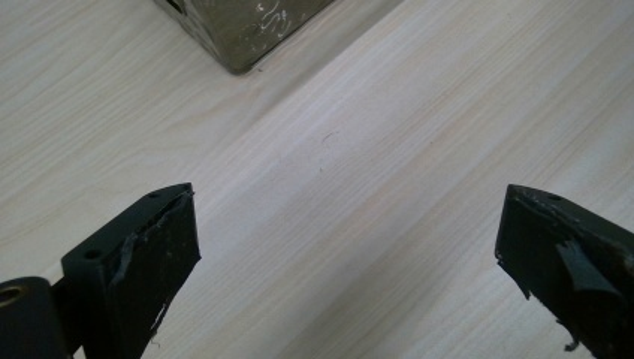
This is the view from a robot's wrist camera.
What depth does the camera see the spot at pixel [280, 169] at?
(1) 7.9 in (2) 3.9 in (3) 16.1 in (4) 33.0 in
(1)
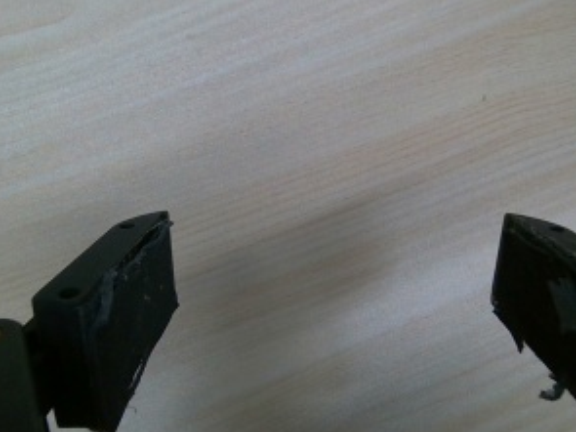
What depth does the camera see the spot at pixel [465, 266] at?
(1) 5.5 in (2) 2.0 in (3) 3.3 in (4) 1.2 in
(1)
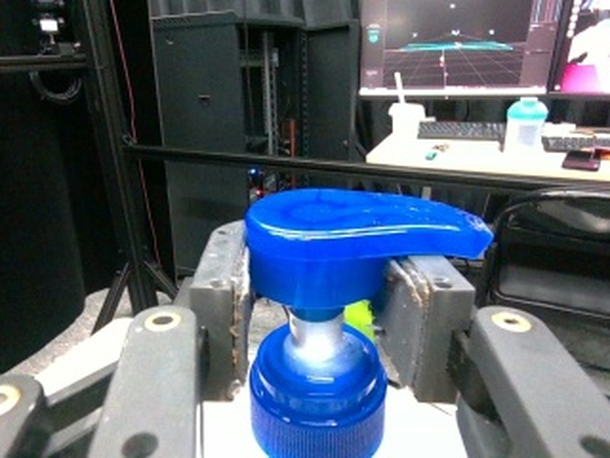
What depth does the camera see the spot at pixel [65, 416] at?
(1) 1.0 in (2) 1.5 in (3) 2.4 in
(3)
